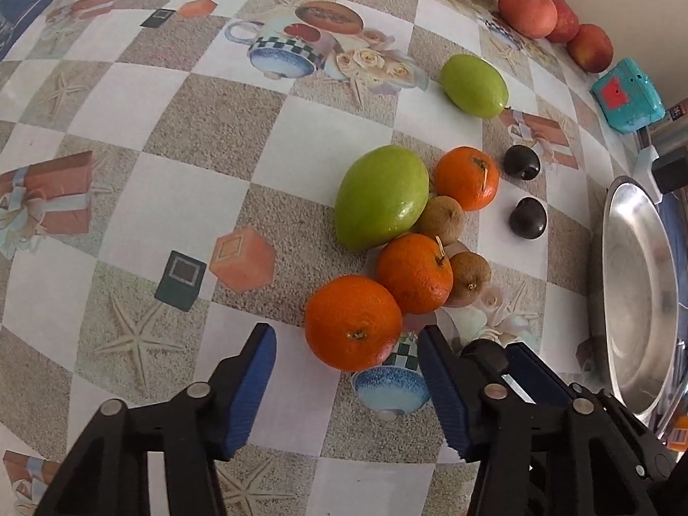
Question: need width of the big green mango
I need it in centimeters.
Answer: About 4.9 centimeters.

